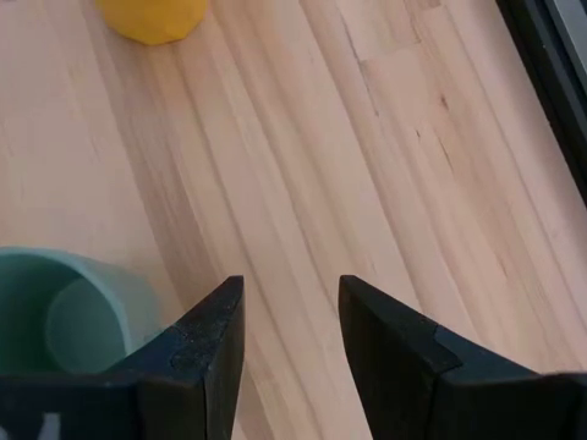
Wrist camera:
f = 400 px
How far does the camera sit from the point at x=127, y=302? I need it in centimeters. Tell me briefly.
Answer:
Maybe 15.4 cm.
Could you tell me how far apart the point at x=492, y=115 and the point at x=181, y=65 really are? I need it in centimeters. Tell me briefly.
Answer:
21.3 cm or so.
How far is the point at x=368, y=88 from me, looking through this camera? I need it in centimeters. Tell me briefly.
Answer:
Depth: 27.3 cm.
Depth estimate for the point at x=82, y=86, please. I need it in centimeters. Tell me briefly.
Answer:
Roughly 24.6 cm from the viewpoint.
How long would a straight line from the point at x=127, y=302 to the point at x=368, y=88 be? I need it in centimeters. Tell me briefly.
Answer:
Around 20.6 cm.
